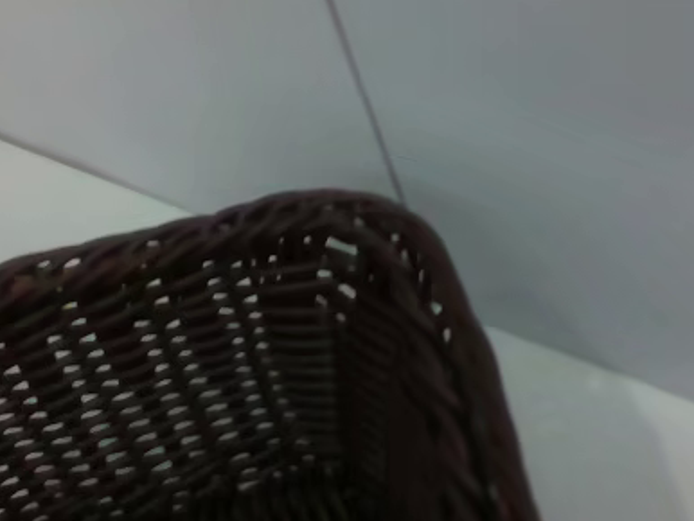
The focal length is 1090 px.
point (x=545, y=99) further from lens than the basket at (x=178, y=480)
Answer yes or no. no
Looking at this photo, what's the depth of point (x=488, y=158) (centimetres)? 30.8
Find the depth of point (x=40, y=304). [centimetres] 31.6
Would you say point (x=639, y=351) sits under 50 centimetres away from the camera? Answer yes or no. yes
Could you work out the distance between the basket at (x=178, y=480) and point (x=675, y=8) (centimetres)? 22.2
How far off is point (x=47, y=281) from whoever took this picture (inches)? 12.4
